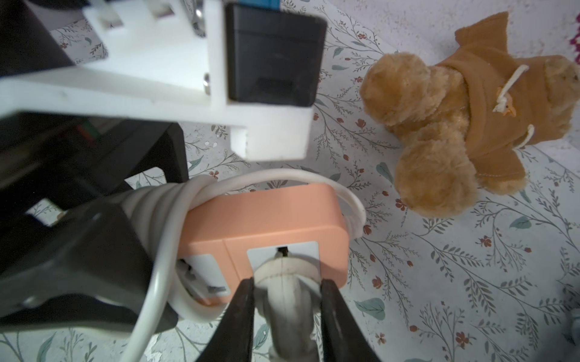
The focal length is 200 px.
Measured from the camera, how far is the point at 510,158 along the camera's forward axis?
0.253 metres

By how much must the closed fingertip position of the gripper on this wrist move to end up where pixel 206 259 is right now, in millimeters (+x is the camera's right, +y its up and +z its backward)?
(-39, 14, -2)

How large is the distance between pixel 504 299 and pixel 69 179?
0.383 metres

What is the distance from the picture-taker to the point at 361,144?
1.001 feet

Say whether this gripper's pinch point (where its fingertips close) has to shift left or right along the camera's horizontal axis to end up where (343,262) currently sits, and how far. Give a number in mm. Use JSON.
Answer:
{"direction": "right", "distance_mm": 27}

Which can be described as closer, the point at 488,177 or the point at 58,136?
the point at 58,136

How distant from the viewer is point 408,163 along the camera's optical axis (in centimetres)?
19.8

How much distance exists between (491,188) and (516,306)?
0.430 ft

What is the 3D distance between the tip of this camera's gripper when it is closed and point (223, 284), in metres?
0.036

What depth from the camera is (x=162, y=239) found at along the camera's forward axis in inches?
3.37

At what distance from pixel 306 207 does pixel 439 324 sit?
0.794 ft

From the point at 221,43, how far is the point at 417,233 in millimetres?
291

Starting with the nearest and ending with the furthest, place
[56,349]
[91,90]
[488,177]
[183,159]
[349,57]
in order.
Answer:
[91,90] → [183,159] → [56,349] → [488,177] → [349,57]

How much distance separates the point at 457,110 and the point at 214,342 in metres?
0.309

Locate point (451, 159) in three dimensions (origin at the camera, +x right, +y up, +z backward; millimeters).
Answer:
(143, 15, -177)

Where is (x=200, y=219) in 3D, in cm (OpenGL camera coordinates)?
(-4.4, -2.0, -10.2)

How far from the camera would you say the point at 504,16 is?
248 mm

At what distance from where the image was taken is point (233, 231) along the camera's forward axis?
9.4 cm

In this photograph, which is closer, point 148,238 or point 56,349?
point 148,238

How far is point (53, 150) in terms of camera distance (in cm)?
6.1

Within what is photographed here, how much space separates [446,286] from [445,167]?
0.148 meters

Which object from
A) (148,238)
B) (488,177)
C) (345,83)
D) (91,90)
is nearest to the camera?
(91,90)

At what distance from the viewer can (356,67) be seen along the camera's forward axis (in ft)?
1.207

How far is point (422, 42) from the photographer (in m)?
0.385

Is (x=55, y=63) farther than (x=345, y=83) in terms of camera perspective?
No

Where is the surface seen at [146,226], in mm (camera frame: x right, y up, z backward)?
(-63, -20, -90)

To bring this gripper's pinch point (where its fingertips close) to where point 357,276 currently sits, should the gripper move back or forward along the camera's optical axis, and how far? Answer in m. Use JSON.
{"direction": "forward", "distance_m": 0.141}
